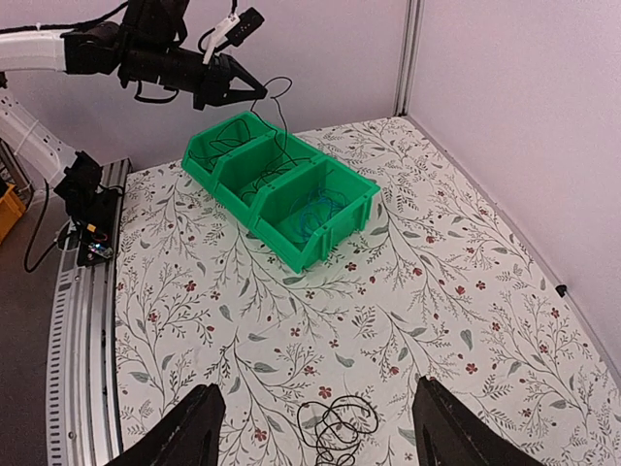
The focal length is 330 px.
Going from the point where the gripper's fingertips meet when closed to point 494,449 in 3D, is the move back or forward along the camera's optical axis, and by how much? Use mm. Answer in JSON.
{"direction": "back", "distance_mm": 40}

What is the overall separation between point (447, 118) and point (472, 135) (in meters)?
0.09

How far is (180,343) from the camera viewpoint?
0.42 meters

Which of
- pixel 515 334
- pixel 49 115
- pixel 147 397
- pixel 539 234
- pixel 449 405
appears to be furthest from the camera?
pixel 49 115

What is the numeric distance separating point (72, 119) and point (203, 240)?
0.46m

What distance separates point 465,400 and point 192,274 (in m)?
0.44

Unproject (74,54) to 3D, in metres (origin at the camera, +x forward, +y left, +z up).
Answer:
(0.300, 0.298, 0.220)

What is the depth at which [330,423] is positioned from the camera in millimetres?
352

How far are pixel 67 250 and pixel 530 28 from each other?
93.1 centimetres

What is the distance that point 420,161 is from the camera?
2.245ft

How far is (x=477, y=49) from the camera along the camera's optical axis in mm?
529

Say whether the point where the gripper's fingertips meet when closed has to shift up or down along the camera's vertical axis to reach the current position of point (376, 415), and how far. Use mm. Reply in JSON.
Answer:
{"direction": "down", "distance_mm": 172}

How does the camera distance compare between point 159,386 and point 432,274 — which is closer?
point 159,386

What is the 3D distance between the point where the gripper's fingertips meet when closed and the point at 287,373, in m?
0.33

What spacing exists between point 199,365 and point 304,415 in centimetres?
15.3

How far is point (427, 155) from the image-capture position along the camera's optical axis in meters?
0.70

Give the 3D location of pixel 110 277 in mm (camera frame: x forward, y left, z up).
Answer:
(491, 345, -79)

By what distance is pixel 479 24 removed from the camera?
49.7cm

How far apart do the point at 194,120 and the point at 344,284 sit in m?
0.53

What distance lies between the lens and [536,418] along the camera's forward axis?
32.6cm

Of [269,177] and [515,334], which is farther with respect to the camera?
[269,177]

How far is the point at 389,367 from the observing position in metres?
0.40

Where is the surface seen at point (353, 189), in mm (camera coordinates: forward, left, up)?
(544, -69, 68)

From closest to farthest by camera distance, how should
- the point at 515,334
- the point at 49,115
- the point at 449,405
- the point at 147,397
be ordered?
the point at 449,405, the point at 147,397, the point at 515,334, the point at 49,115

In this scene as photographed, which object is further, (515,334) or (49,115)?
(49,115)

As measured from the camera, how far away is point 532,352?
1.283ft

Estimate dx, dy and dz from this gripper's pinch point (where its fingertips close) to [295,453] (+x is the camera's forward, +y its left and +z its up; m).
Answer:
(0.233, 0.020, -0.208)
